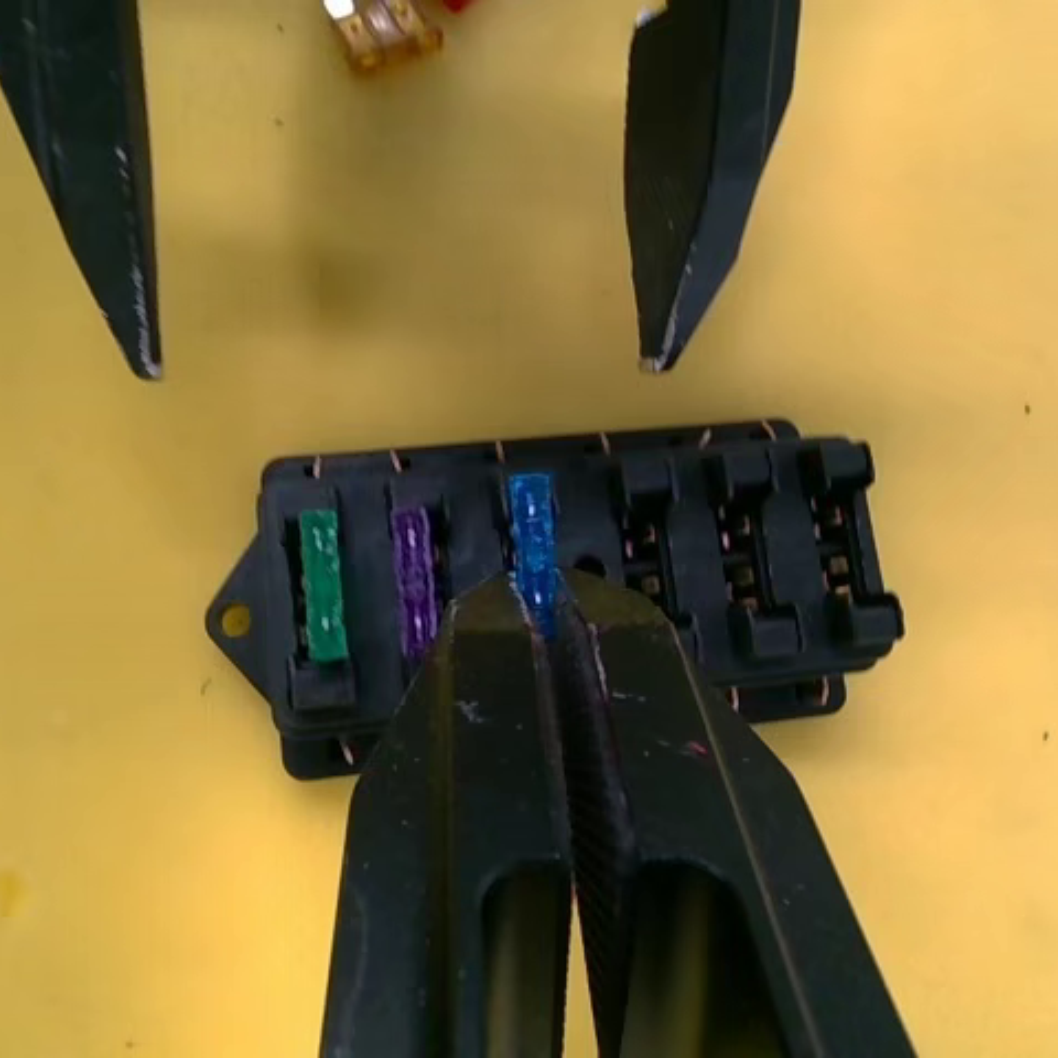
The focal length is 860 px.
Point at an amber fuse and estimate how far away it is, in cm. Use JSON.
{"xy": [384, 29], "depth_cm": 15.5}
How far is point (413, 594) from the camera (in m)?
0.121
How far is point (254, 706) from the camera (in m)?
0.138
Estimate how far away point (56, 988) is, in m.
0.128
